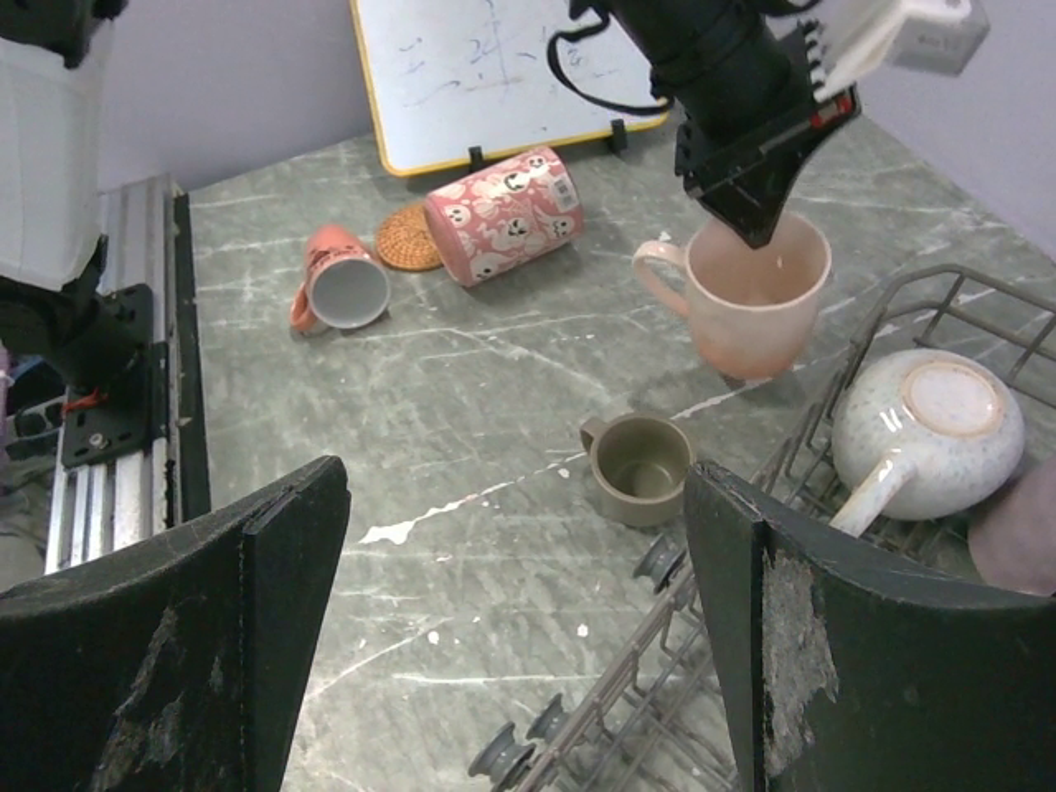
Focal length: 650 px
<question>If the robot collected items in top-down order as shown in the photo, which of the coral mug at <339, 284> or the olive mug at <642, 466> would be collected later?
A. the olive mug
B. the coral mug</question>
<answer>A</answer>
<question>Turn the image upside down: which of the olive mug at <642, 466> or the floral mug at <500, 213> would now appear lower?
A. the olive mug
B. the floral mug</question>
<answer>B</answer>
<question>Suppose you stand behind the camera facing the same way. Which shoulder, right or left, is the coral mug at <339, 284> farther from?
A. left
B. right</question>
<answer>B</answer>
